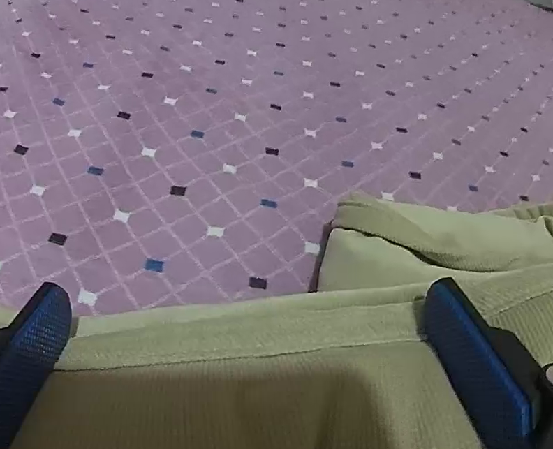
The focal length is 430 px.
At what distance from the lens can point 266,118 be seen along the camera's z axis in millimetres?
280

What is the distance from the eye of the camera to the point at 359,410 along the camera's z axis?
9.7 centimetres

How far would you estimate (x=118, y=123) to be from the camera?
24.5 centimetres

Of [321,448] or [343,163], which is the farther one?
[343,163]

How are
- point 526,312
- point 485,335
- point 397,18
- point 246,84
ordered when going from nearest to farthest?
1. point 485,335
2. point 526,312
3. point 246,84
4. point 397,18

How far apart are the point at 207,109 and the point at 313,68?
116mm

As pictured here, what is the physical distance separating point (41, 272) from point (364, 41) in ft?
1.216

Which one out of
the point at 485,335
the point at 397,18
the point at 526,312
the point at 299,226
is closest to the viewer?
the point at 485,335

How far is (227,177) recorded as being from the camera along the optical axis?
9.23 inches

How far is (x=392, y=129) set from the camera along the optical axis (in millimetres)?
303

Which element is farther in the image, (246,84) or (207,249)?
(246,84)

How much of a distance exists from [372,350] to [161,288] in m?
0.101

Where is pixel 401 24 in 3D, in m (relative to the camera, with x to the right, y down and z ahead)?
(0.157, -0.237, 0.471)

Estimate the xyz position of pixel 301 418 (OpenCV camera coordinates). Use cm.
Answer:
(0.7, 4.7, 9.8)

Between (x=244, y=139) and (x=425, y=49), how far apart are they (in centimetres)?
29.1

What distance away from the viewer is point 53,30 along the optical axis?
31.2 cm

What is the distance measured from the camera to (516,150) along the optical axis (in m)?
0.326

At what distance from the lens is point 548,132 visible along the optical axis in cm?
36.9

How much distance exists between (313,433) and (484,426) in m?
0.040

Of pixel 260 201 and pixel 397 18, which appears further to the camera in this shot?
pixel 397 18

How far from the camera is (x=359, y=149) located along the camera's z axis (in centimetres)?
27.7

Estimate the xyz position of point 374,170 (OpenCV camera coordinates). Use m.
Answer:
(0.062, -0.033, 0.265)

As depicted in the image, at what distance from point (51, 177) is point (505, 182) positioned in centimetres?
30.3
